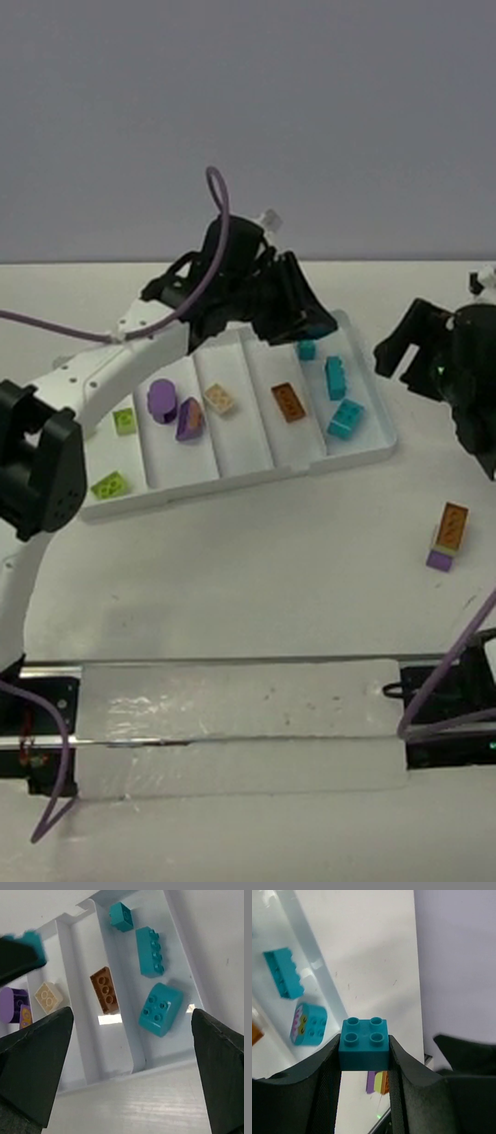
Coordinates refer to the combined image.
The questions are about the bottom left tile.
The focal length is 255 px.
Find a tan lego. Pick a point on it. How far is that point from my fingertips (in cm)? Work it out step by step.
Where the fingertips would meet: pixel (131, 1014), depth ≈ 14.9 cm
Tan lego: pixel (48, 996), depth ≈ 40.4 cm
Forward = object depth - fingertip depth = 40.4 - 14.9 = 25.5 cm
Right of the fingertips ≈ -14.2 cm
Down from the fingertips ≈ 0.3 cm
Distance = √(forward² + right² + down²) = √(25.5² + (-14.2)² + 0.3²) = 29.2 cm
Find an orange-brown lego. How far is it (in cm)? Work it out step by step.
Pixel: (104, 989)
Opposite edges: (99, 971), (110, 1014)
Apparent size = √((110 - 99)² + (1014 - 971)²) = 44 px
Actual size ≈ 6.8 cm
Distance = focal length · actual size / apparent size = 255 · 6.8 / 44 = 39.4 cm
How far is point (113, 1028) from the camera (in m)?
0.367
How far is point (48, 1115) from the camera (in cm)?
11.7
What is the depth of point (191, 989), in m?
0.327
